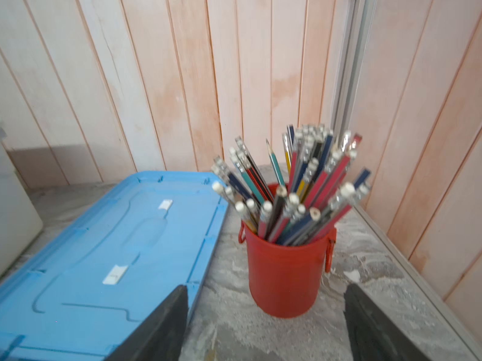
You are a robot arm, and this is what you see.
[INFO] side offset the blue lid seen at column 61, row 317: Left by 23.0cm.
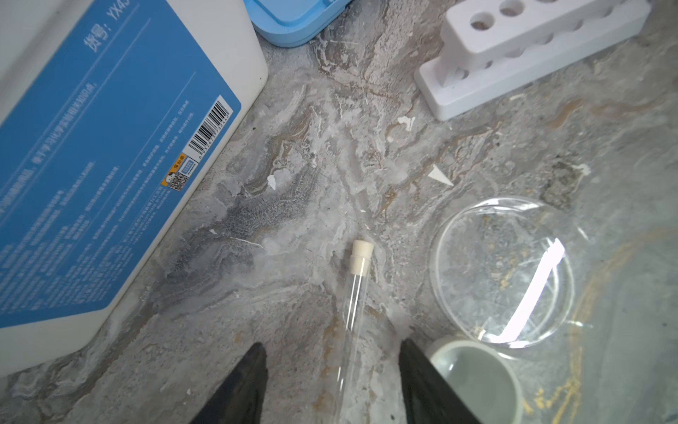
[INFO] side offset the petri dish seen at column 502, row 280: Right by 11.5cm.
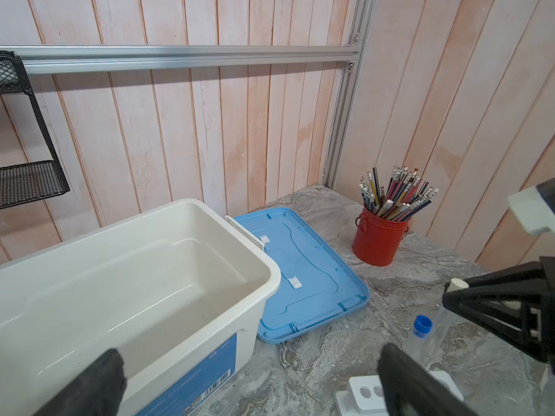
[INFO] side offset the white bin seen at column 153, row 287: Left by 16.6cm.
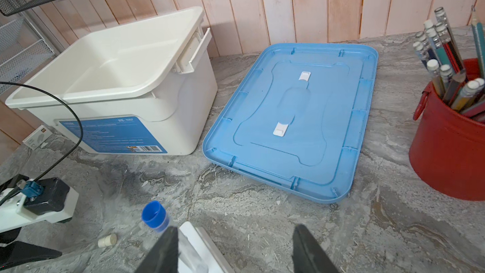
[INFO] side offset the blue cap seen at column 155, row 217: Left by 5.7cm.
